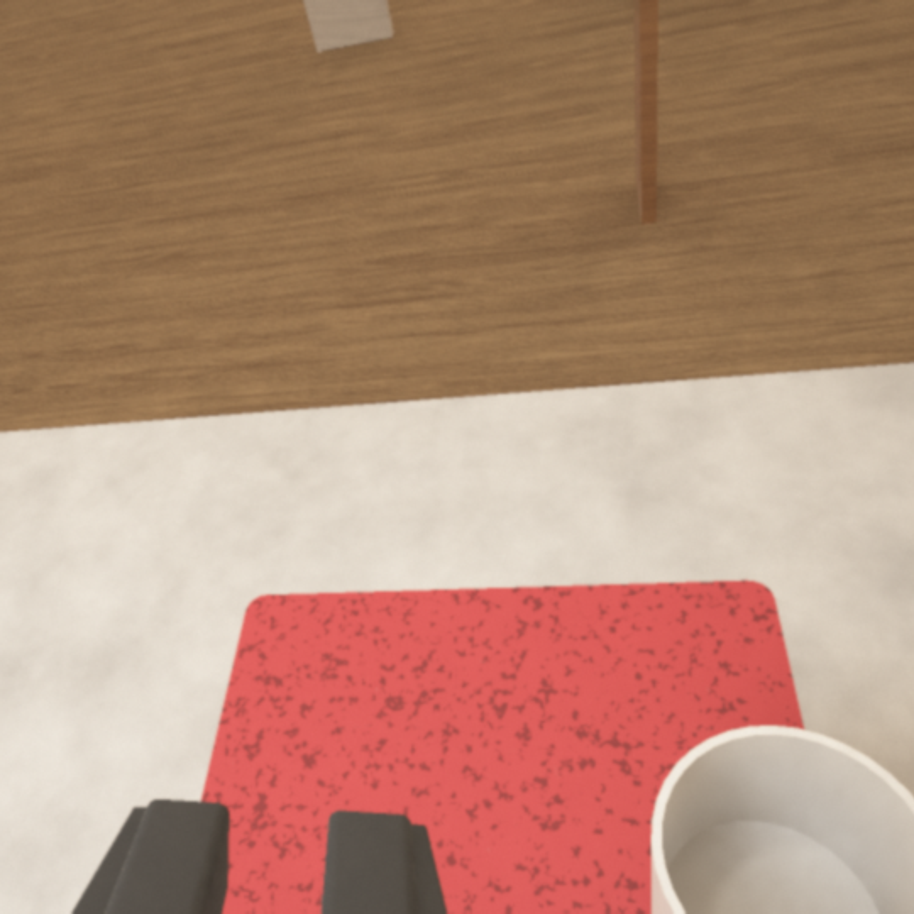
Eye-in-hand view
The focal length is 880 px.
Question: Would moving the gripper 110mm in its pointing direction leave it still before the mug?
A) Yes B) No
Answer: A) Yes

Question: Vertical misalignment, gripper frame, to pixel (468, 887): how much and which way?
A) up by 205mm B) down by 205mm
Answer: B) down by 205mm

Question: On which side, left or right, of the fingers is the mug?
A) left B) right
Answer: B) right

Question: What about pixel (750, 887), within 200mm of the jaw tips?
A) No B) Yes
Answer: A) No

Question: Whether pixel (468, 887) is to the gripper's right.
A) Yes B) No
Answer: A) Yes

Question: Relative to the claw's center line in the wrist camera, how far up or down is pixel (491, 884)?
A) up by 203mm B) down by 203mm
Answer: B) down by 203mm

